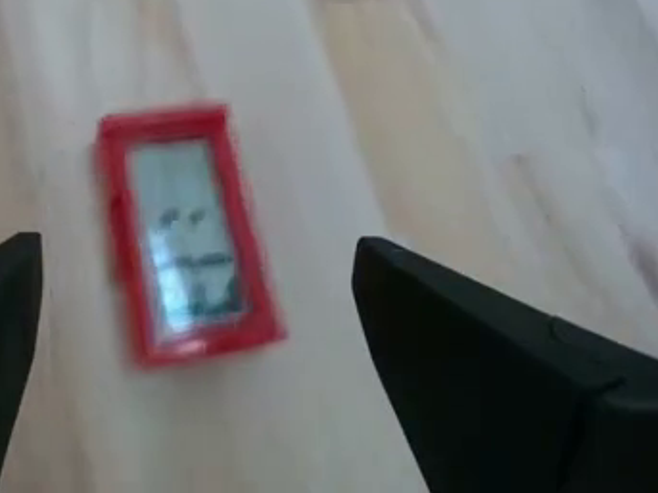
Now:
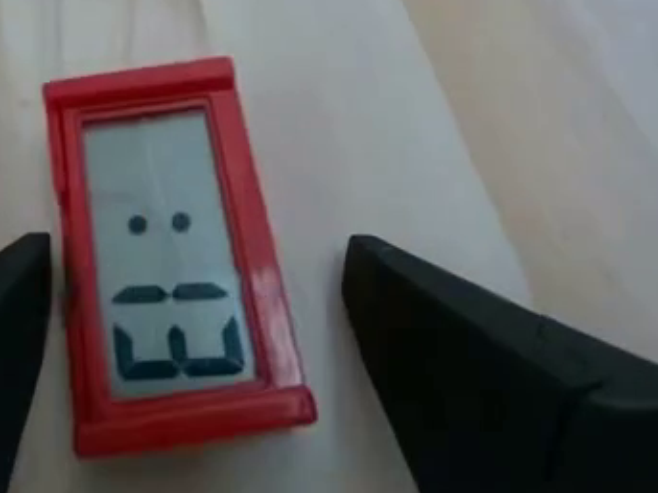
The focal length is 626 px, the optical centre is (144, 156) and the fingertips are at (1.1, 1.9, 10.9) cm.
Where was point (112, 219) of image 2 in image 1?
[153, 213]
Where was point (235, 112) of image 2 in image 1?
[227, 141]
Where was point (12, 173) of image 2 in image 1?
[61, 176]
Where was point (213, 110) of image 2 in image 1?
[213, 139]
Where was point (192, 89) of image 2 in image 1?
[199, 124]
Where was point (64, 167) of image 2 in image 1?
[119, 178]
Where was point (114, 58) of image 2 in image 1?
[132, 90]
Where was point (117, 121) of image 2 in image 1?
[150, 145]
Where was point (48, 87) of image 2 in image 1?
[105, 121]
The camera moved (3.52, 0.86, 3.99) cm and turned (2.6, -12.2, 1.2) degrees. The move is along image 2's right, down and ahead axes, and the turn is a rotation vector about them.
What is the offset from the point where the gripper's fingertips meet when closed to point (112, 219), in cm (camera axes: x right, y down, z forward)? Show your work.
Same point in image 1: (153, 213)
Lens distortion: small
Corrected for the turn = (153, 213) rotated by (-2.6, 12.2, -1.2) degrees = (291, 242)
Shift in x = 291 - 112 = 179 px
Pixels from centre = 291 - 144 = 147 px
Depth = (focal length × move right - pixels from centre × move ahead) / shift = (626 × 3.52 - 147 × 3.99) / 179 = (2203.52 - 586.53) / 179 = 1616.99 / 179 = 9.0 cm
Right of the camera = (x - centre x) × depth / focal length = (112 - 144) × 9.0 / 626 = -0.5 cm
Down from the camera = (y - centre y) × depth / focal length = (219 - 156) × 9.0 / 626 = 0.9 cm
Offset = (right, down, depth) - fingertips = (-0.5, 0.9, 9.0) - (1.1, 1.9, 10.9) = (-1.6, -1.0, -1.9) cm
If I closed now, would that point be between the fingertips? maybe
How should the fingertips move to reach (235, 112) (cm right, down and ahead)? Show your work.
Same point in image 1: (227, 141)
Lens distortion: small
Corrected for the turn = (227, 141) rotated by (-2.6, 12.2, -1.2) degrees = (369, 166)
Shift in x = 369 - 235 = 134 px
Pixels from centre = 369 - 144 = 225 px
Depth = (focal length × move right - pixels from centre × move ahead) / shift = (626 × 3.52 - 225 × 3.99) / 134 = (2203.52 - 897.75) / 134 = 1305.77 / 134 = 9.7 cm
Right of the camera = (x - centre x) × depth / focal length = (235 - 144) × 9.7 / 626 = 1.4 cm
Down from the camera = (y - centre y) × depth / focal length = (112 - 156) × 9.7 / 626 = -0.7 cm
Offset = (right, down, depth) - fingertips = (1.4, -0.7, 9.7) - (1.1, 1.9, 10.9) = (0.3, -2.6, -1.2) cm
If I closed now, would that point be between the fingertips? no
